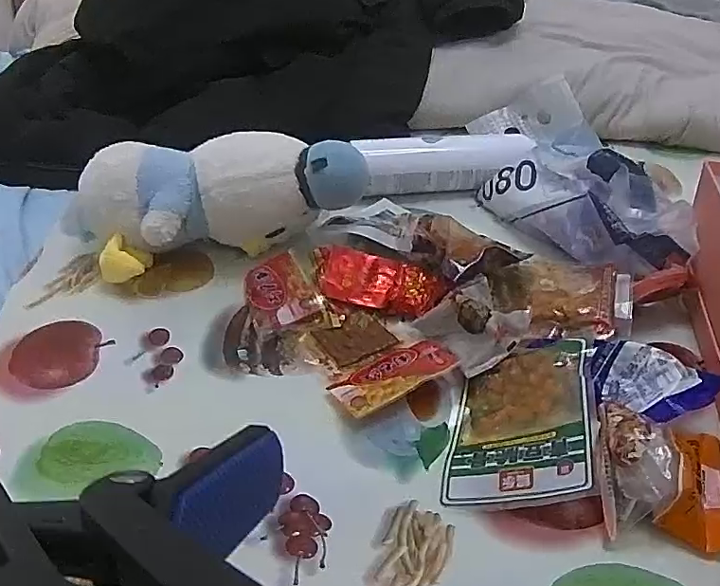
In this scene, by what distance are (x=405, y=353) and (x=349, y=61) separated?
436 millimetres

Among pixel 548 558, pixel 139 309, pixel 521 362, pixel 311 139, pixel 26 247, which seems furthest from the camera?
pixel 311 139

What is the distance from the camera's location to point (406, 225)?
0.629 m

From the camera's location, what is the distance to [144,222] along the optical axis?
581mm

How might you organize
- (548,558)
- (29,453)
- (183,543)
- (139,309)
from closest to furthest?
(183,543)
(548,558)
(29,453)
(139,309)

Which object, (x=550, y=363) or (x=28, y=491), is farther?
(x=550, y=363)

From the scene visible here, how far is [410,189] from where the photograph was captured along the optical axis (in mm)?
735

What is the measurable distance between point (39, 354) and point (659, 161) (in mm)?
749

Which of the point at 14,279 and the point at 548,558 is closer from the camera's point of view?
the point at 548,558

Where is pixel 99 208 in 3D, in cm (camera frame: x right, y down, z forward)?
(-23.2, -7.1, 59.2)

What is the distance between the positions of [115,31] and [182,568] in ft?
2.760

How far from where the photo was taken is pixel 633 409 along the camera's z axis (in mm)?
470

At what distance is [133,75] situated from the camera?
2.608ft

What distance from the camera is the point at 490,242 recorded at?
2.148ft

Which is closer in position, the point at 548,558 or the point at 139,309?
the point at 548,558

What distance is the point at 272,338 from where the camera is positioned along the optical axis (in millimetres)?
574

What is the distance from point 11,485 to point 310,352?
255 mm

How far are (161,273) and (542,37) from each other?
24.36 inches

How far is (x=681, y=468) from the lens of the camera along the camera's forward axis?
0.399 meters

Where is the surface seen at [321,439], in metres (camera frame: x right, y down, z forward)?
(-0.029, 0.101, 0.487)

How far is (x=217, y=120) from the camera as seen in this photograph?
0.762 meters

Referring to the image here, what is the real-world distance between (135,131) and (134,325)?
0.977ft

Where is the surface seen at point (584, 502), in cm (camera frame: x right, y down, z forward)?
(14.2, 13.9, 43.4)
